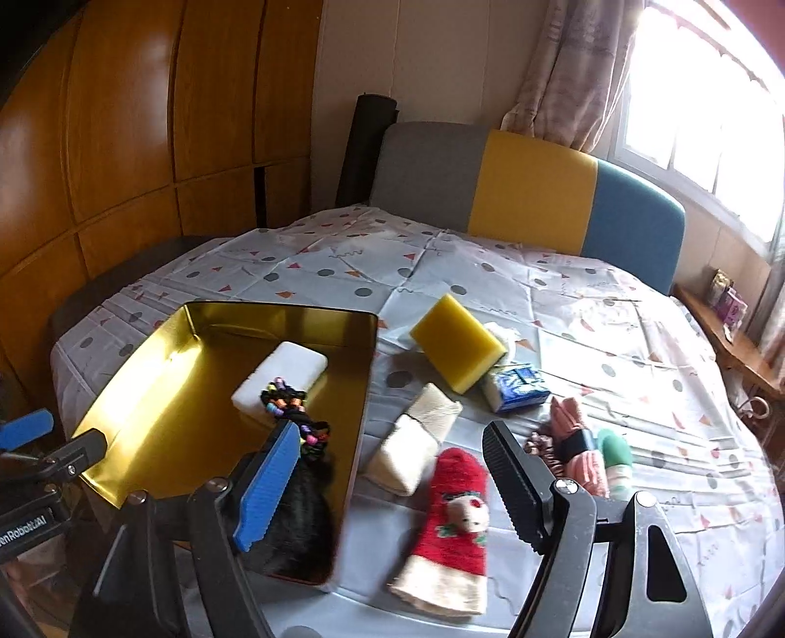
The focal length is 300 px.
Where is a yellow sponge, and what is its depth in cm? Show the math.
Pixel: (457, 344)
Edges: (433, 366), (477, 320)
Apparent size = √((477 - 433)² + (366 - 320)²) = 64 px
True size ≈ 6.9 cm
Distance from the camera = focal length · true size / apparent size = 300 · 6.9 / 64 = 32.3 cm
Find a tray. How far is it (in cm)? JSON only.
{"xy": [147, 393], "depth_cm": 27.2}
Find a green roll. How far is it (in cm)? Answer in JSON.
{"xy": [616, 457], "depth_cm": 22.5}
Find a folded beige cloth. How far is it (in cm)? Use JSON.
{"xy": [417, 442], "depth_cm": 23.8}
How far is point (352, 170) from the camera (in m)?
1.047
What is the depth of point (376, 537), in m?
0.193
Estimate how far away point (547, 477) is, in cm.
7.4
